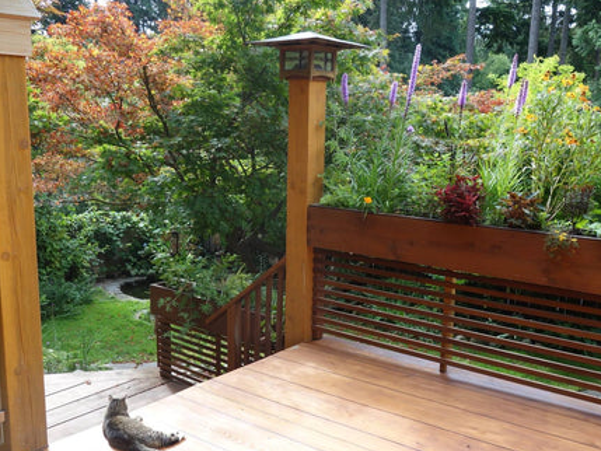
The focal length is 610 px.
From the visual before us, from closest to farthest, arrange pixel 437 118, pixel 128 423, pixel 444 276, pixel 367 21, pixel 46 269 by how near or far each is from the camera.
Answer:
pixel 128 423 < pixel 444 276 < pixel 437 118 < pixel 46 269 < pixel 367 21

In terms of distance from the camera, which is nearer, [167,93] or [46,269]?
[167,93]

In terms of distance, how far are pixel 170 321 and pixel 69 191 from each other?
2.47 meters

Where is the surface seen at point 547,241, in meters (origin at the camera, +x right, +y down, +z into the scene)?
(1.14, 0.08, 2.84)

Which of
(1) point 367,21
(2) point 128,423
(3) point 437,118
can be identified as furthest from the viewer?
(1) point 367,21

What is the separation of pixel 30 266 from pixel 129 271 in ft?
26.6

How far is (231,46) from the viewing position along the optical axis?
219 inches

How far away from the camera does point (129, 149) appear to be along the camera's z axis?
19.2ft

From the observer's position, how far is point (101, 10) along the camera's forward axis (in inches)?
223

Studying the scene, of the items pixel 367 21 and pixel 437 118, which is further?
pixel 367 21

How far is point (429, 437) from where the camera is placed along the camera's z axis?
8.76 feet

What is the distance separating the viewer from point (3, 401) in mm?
2447

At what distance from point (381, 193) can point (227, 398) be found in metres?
1.42

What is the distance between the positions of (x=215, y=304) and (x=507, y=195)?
9.24ft

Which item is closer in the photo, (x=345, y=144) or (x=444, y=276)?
(x=444, y=276)

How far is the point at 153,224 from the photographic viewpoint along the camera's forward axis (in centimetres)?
605

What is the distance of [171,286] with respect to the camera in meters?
5.40

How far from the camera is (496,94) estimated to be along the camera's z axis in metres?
6.25

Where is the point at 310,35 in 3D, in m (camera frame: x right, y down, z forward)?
(0.06, -1.09, 3.53)

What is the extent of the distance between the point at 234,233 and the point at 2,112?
4014 mm

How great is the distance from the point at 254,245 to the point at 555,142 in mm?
3799

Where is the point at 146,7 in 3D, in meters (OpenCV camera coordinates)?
(-5.05, -7.13, 19.94)

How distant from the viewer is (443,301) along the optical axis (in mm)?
3348
